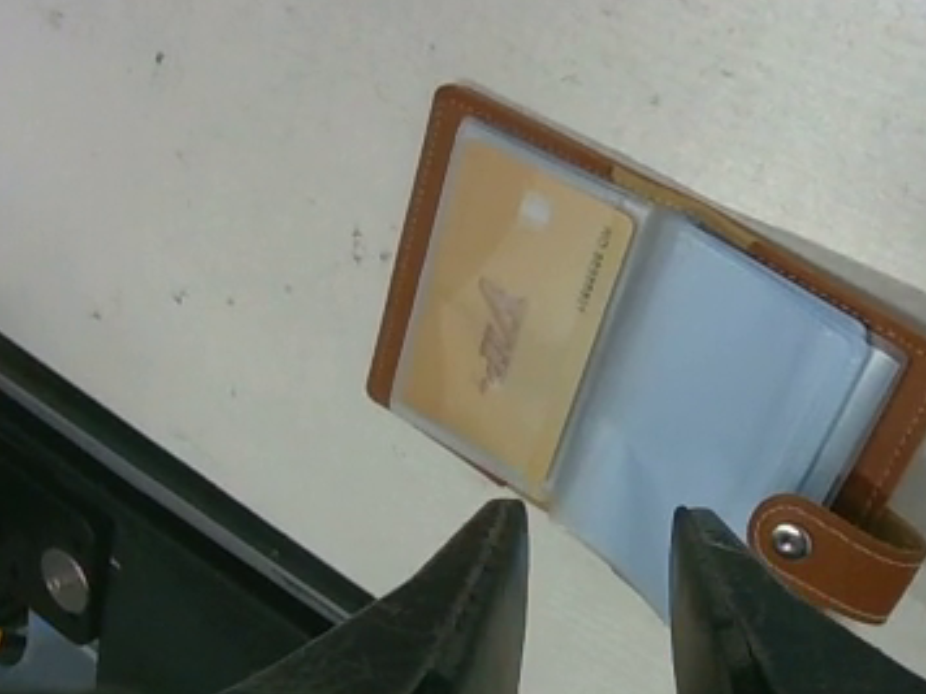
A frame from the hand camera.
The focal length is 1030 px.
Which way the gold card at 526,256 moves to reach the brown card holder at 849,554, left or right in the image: right.
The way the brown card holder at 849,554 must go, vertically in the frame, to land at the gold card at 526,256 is up.
